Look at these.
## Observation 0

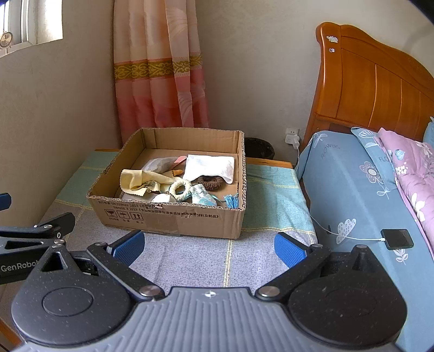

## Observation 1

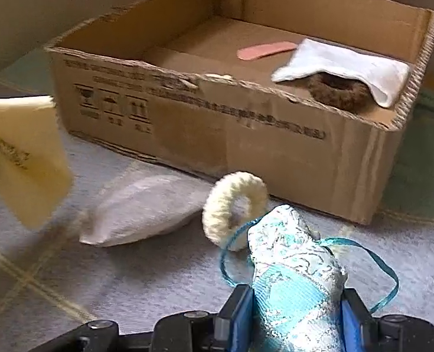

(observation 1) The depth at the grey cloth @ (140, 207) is 24.3 centimeters.
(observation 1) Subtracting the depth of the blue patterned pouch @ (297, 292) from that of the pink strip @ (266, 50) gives 28.9 centimeters.
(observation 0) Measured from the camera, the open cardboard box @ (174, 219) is 29.4 centimeters away.
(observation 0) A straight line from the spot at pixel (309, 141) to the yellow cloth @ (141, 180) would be 96.2 centimeters long.
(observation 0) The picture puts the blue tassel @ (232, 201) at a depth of 35.8 centimeters.
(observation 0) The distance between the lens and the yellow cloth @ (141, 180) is 35.3 centimeters.
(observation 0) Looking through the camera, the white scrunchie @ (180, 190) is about 38.0 centimeters away.
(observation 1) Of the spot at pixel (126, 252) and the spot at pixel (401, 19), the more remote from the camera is the spot at pixel (401, 19).
